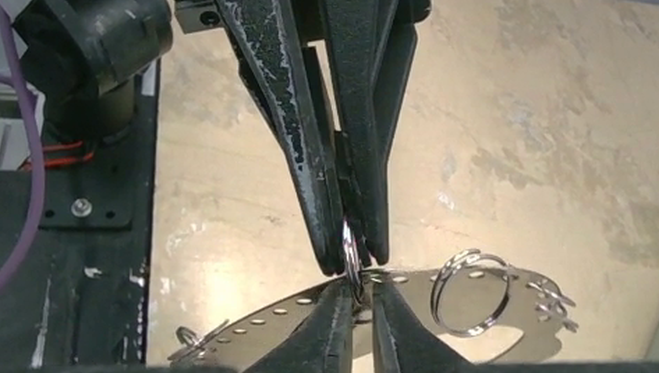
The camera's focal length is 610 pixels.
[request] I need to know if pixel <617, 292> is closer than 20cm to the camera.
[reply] No
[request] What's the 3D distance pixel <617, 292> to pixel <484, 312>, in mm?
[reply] Approximately 420mm
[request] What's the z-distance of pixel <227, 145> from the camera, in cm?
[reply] Approximately 51.7cm
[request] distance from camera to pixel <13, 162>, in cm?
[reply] Approximately 45.8cm
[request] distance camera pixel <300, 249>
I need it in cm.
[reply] Approximately 47.9cm
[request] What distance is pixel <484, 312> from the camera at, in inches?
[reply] Approximately 6.6in
